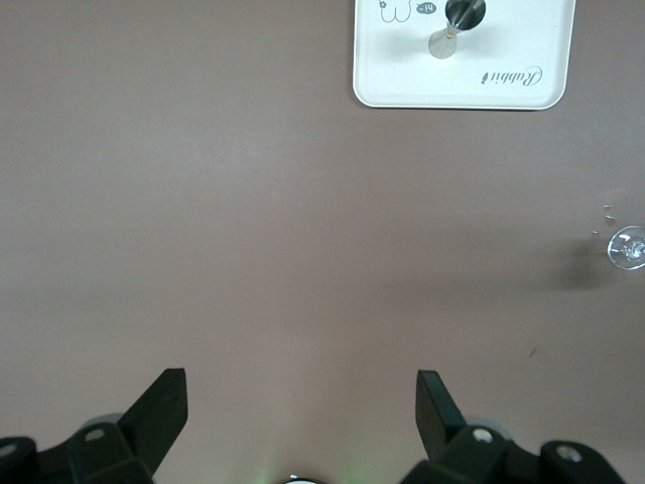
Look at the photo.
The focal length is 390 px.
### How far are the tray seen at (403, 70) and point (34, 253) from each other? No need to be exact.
around 67 centimeters

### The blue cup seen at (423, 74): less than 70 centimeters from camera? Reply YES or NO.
no blue cup visible

